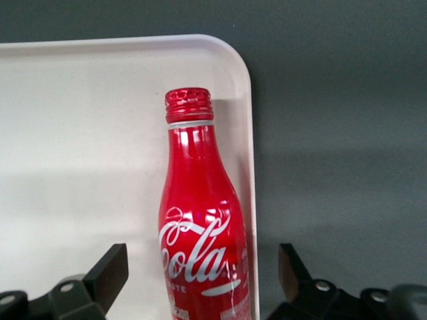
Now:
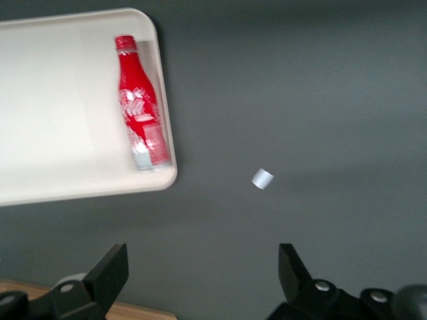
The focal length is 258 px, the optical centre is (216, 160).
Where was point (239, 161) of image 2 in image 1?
out of view
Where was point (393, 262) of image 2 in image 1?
out of view
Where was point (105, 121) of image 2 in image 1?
hidden
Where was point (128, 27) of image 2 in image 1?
[191, 71]
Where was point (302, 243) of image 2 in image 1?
out of view
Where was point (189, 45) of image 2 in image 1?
[318, 114]
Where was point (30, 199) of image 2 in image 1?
out of view
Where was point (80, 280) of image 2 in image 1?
on the gripper
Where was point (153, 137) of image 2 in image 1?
out of view
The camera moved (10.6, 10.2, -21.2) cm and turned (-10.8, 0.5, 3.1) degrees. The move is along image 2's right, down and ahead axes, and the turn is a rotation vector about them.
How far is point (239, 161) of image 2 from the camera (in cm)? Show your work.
In image 1: out of view, so can't triangulate
Depth by eye ≈ 42.2 cm
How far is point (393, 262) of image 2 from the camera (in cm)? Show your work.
In image 1: out of view, so can't triangulate
Depth by eye ≈ 47.5 cm
